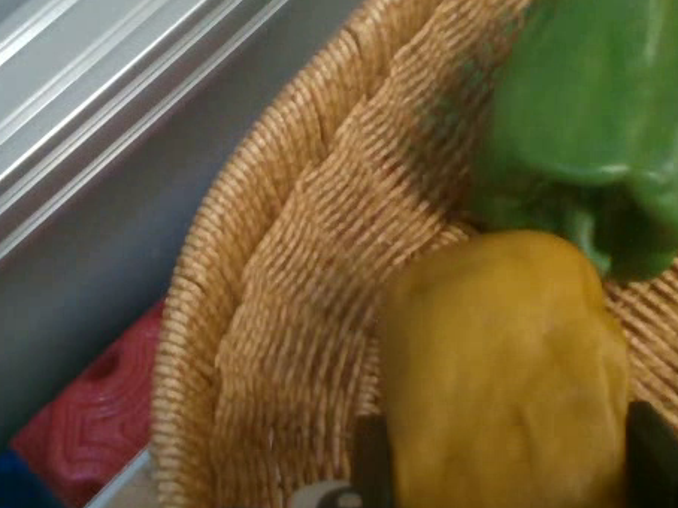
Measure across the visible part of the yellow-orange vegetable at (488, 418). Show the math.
Real size ≈ 4.6 cm
Edges: (387, 426), (628, 408)
Apparent size = √((628 − 387)² + (426 − 408)²) = 242 px
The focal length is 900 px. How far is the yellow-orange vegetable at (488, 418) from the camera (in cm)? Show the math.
Depth = focal length × real size / apparent size = 900 × 4.6 / 242 = 17.1 cm
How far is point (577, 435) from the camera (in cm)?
16.7
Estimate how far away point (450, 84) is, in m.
0.285
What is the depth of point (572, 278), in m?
0.185
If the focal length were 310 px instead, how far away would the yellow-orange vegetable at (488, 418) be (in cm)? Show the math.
Depth = focal length × real size / apparent size = 310 × 4.6 / 242 = 5.9 cm
